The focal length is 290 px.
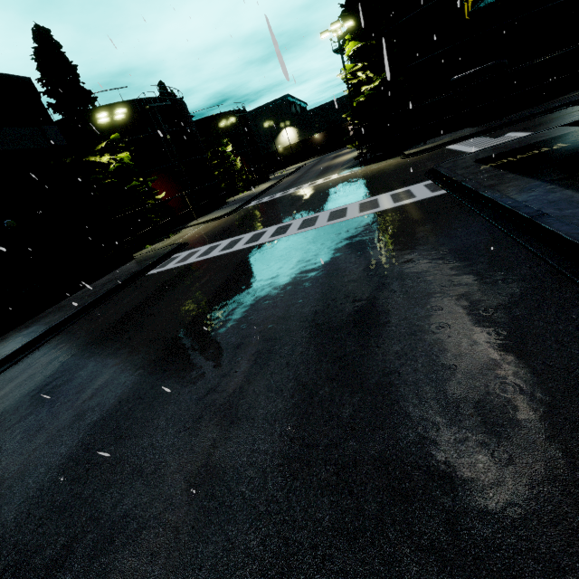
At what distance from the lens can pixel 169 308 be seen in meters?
9.43

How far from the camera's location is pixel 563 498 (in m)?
2.30

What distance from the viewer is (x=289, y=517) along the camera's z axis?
9.26 feet

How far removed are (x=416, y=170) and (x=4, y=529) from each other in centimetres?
1917

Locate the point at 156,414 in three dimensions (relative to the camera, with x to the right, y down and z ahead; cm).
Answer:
(-223, 211, 487)

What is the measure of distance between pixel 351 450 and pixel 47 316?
15.3 metres

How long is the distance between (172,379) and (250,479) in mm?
3012

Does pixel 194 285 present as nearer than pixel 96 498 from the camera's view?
No

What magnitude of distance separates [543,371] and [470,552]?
2146 mm

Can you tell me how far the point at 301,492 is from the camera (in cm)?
299

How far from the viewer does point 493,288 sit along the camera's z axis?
489 centimetres

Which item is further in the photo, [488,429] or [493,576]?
[488,429]

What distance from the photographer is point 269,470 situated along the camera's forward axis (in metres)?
3.32

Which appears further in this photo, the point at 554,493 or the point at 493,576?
the point at 554,493

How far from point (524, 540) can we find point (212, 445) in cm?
331

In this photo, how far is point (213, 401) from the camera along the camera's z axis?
15.4ft

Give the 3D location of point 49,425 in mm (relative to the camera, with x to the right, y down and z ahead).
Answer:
(-4690, 2658, 5652)

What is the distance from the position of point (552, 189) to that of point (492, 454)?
7387mm

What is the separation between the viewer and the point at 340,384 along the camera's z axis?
4.11 metres

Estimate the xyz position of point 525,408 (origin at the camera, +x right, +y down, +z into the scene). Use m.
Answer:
(2.44, 1.23, 3.00)

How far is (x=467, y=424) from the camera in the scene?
3049 millimetres

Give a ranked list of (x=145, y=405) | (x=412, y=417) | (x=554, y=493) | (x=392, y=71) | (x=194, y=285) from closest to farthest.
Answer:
(x=554, y=493), (x=412, y=417), (x=145, y=405), (x=194, y=285), (x=392, y=71)

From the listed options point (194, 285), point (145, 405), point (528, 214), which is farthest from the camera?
point (194, 285)
